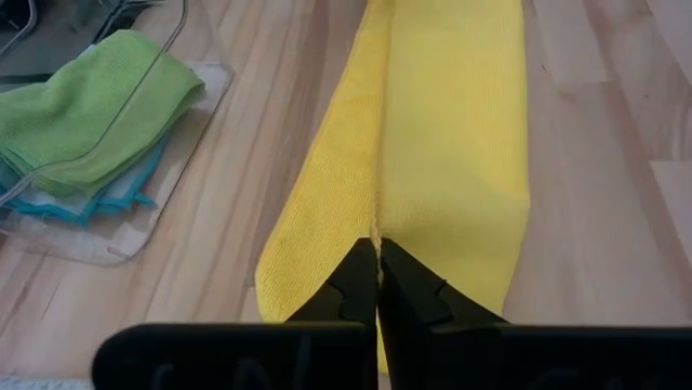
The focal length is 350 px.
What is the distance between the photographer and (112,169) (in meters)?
0.29

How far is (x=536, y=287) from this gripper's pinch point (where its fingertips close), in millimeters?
149

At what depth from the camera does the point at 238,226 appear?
10.55 inches

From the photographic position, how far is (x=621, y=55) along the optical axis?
11.45 inches

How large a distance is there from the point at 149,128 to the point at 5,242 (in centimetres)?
15.5

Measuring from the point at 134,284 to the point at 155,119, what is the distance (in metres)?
0.14

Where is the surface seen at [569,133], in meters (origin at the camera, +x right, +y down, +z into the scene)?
(0.166, -0.049, 0.261)

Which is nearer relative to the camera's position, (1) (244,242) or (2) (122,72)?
(1) (244,242)

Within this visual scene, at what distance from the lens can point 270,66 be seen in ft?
1.18

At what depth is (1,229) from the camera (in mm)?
306

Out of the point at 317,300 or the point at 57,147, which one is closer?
the point at 317,300

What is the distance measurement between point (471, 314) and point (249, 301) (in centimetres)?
20.2

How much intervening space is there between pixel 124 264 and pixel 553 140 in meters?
0.34

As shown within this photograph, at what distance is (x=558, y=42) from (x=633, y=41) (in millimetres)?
57

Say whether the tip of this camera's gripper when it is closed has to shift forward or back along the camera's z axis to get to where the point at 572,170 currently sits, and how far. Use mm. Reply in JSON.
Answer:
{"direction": "forward", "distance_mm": 136}

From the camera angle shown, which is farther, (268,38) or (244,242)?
(268,38)

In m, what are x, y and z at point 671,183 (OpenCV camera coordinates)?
(0.214, -0.010, 0.229)

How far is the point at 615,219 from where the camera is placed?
8.81 inches

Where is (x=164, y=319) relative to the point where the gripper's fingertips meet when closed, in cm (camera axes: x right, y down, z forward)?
(-13.7, 6.4, 13.0)

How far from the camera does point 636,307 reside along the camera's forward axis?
7.74 inches

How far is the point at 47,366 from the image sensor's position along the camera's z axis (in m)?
0.24

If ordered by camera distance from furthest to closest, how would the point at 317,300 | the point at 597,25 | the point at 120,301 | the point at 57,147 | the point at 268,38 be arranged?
the point at 268,38 > the point at 597,25 > the point at 57,147 > the point at 120,301 > the point at 317,300

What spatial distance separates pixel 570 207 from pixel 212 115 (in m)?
0.31

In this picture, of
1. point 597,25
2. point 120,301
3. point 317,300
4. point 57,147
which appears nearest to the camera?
point 317,300

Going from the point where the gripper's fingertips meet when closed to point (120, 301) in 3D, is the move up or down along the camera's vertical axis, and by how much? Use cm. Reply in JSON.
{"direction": "down", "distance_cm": 5.6}

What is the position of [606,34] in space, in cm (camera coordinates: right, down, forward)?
(22.8, -14.5, 30.6)

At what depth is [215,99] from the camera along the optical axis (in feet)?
1.14
